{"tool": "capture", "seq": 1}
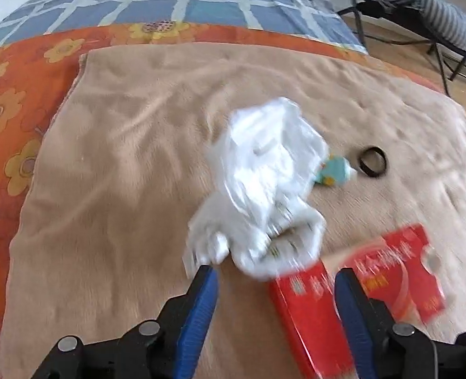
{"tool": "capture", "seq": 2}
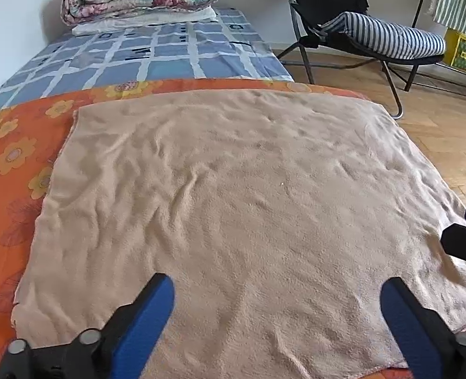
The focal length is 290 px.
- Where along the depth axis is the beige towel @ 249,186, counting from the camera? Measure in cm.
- 37.2 centimeters.
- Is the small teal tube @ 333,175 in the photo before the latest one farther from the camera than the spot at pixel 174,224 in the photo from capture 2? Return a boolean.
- False
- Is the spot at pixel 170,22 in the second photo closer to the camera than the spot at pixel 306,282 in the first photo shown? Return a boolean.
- False
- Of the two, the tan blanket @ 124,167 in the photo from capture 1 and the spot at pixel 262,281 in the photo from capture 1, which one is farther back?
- The tan blanket @ 124,167 in the photo from capture 1.
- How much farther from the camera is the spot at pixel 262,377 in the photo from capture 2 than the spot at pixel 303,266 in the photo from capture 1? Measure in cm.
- 4.4 centimeters.
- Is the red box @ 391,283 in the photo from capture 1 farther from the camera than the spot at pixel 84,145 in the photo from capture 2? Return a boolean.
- False
